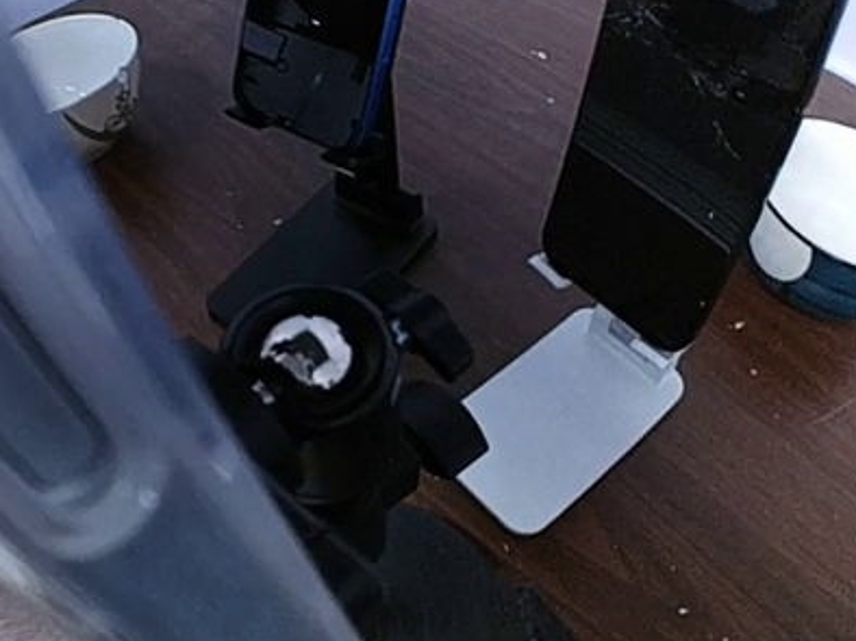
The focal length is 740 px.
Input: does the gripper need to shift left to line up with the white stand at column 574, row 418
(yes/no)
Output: no
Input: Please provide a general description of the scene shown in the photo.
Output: Two dark-screened phones are propped on stands, one black and one white, on a dark brown wooden surface. A black mount with knobs is in the foreground, and part of a bowl or similar vessel is visible on each side. A blurred, translucent object covers the left side of the view.
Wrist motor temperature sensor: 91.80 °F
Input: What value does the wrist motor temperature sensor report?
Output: 91.80 °F
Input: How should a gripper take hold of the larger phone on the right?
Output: Gently by its side edges
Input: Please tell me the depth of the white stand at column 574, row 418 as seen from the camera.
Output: approx. 0.301 m
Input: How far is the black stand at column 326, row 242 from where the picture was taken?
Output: approx. 0.384 m
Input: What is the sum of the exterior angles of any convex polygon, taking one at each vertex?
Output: The exterior angles of any convex polygon sum to 360 degrees.
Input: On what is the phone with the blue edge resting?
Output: On a black stand
